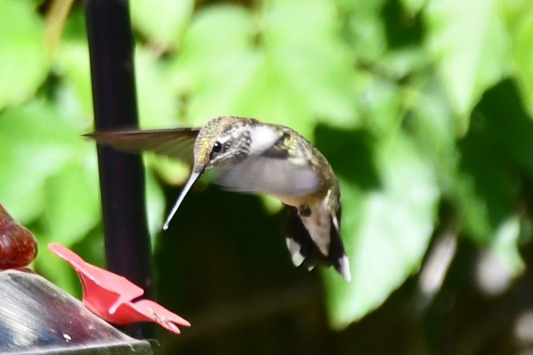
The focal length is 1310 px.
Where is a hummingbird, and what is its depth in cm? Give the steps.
Location: (258, 173)
Endpoints: (85, 134), (339, 220)
Size in pixels = √((339 - 85)² + (220 - 134)²) = 268 px
True size ≈ 8.4 cm
Depth = focal length × true size / size in pixels = 1310 × 8.4 / 268 = 41.1 cm
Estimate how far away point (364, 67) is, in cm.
47.8
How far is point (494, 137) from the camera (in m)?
0.469
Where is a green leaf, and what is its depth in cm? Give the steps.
Location: (384, 230)
Endpoints: (343, 327), (414, 147)
Size in pixels = √((414 - 343)² + (327 - 147)²) = 193 px
True size ≈ 6.8 cm
Depth = focal length × true size / size in pixels = 1310 × 6.8 / 193 = 46.2 cm
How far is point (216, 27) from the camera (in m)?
0.452
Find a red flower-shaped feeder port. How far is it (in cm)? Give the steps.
Location: (116, 295)
Endpoints: (47, 247), (179, 333)
Size in pixels = √((179 - 47)² + (333 - 247)²) = 158 px
True size ≈ 3.8 cm
Depth = focal length × true size / size in pixels = 1310 × 3.8 / 158 = 31.5 cm
